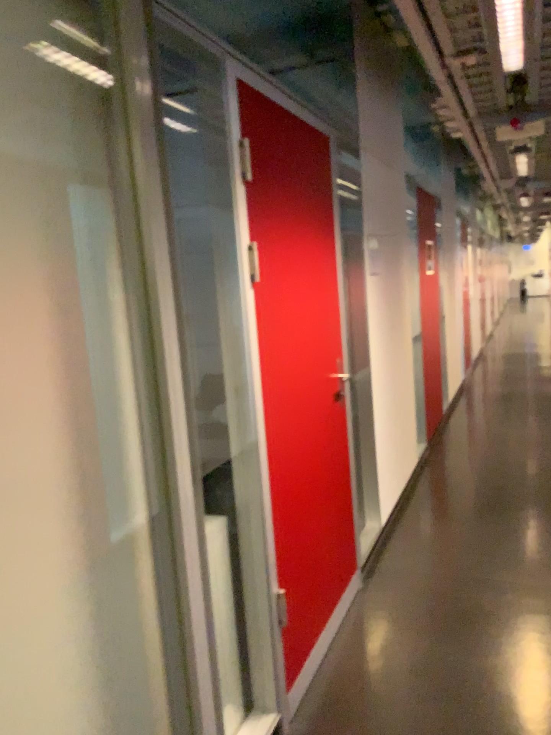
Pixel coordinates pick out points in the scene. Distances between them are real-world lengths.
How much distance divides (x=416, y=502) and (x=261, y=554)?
223cm

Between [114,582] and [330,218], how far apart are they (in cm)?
188

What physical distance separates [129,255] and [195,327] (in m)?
0.72

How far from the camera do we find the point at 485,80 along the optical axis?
2.67 metres

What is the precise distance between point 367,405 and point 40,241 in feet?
7.95

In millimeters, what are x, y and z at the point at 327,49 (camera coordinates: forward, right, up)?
(3844, 335, 1968)

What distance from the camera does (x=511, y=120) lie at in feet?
11.3

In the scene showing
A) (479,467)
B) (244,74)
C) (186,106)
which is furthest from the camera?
(479,467)

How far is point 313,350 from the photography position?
241 centimetres

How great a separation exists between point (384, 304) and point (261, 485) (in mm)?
1940

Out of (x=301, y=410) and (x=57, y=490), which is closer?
(x=57, y=490)

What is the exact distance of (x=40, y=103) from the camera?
1062mm

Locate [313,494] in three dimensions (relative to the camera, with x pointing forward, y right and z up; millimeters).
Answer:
(2354, 150, -521)

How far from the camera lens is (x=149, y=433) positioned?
125 cm

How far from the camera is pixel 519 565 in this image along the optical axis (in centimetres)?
298

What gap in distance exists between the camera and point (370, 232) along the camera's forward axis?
3.29m

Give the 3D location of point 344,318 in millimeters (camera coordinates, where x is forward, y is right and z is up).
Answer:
(3078, 356, 207)

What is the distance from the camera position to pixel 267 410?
1.95 m

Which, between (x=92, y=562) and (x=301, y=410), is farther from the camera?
(x=301, y=410)

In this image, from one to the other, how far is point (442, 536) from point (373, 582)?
641mm

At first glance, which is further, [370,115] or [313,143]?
[370,115]

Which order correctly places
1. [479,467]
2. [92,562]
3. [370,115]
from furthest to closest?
[479,467]
[370,115]
[92,562]

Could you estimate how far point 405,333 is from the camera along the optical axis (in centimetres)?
416
